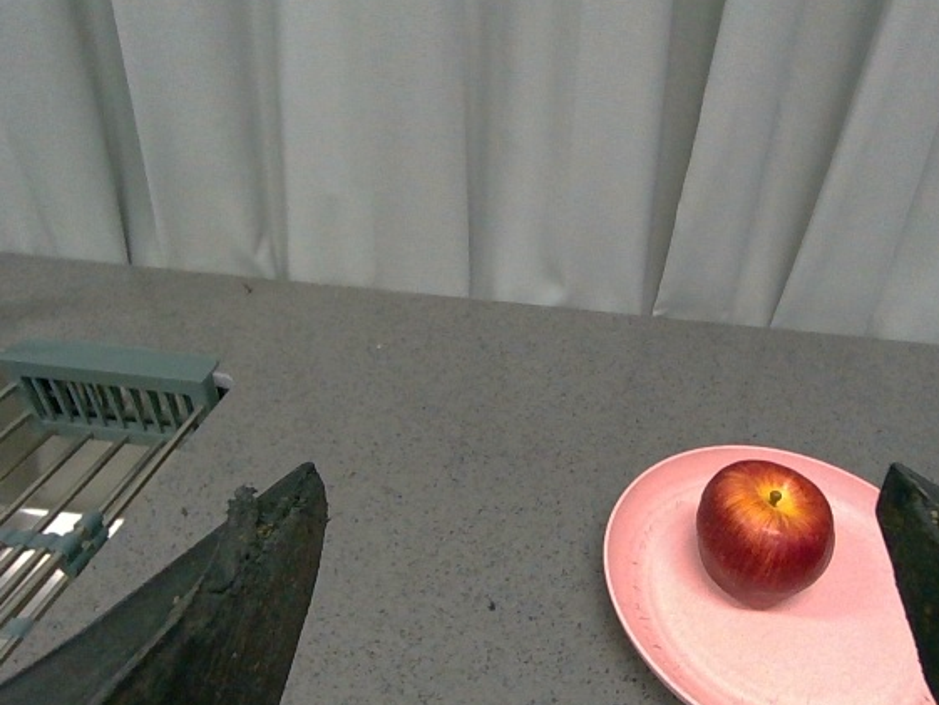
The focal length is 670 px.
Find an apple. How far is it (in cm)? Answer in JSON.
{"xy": [764, 519], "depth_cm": 37.7}
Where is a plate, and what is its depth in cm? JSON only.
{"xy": [812, 675], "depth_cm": 37.5}
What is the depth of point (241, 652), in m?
0.076
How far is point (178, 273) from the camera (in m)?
0.749
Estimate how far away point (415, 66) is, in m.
0.606
